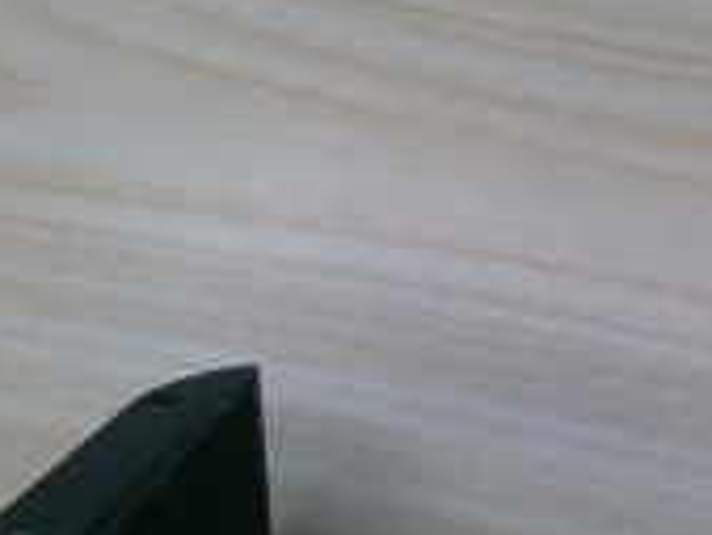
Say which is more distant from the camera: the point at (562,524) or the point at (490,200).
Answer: point at (490,200)
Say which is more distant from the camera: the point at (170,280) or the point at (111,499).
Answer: point at (170,280)
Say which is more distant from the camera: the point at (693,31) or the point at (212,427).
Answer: point at (693,31)
